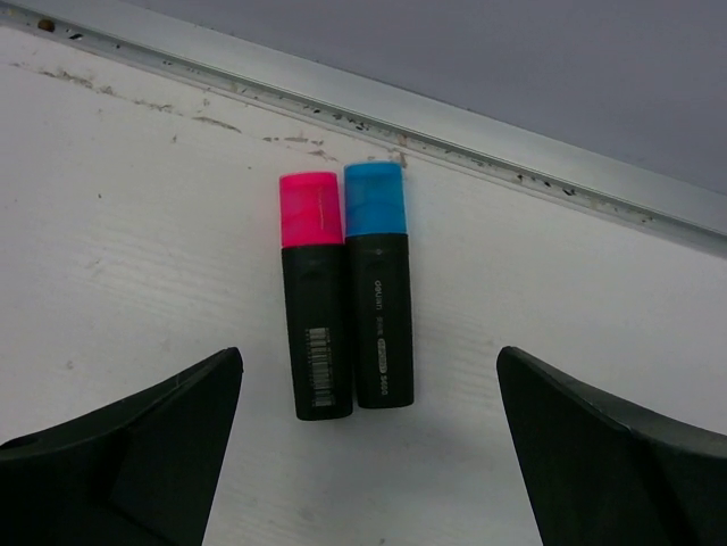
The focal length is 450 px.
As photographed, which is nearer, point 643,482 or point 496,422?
point 643,482

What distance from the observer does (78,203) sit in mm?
204

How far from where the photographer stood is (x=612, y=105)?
0.632 feet

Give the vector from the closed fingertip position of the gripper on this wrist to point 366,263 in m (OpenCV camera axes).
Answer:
(-0.001, -0.025, 0.039)

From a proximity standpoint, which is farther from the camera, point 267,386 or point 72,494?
point 267,386

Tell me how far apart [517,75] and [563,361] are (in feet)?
0.423

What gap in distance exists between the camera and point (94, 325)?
197 millimetres

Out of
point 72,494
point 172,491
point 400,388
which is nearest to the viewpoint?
point 72,494

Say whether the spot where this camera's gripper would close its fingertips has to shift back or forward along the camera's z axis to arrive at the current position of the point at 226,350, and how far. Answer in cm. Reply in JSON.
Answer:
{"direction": "back", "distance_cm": 2.0}

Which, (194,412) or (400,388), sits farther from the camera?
(400,388)

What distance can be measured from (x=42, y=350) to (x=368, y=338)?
14.5cm

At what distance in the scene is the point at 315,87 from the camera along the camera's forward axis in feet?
0.729

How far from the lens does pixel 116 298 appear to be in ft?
0.653

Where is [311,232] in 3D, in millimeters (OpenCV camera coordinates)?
(-26, -20, 189)

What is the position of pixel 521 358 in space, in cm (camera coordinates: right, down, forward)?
(4.2, 2.2, 12.6)

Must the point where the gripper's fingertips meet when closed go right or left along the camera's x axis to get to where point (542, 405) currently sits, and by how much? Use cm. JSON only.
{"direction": "right", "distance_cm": 4.3}

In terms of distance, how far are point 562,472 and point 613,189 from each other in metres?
0.166

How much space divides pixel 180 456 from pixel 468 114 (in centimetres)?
19.6

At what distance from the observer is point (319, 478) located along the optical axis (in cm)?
19.3

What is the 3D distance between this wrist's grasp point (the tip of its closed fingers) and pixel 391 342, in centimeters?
4.0

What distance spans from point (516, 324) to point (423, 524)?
0.097 metres

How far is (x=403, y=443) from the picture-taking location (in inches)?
7.70

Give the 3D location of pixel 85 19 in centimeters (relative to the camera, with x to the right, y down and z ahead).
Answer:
(-14.4, -13.1, 22.2)

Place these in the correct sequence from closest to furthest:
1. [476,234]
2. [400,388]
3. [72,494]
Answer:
1. [72,494]
2. [400,388]
3. [476,234]

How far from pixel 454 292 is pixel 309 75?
13.0 cm

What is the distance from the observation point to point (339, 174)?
8.19 inches

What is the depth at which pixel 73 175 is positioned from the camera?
0.673ft
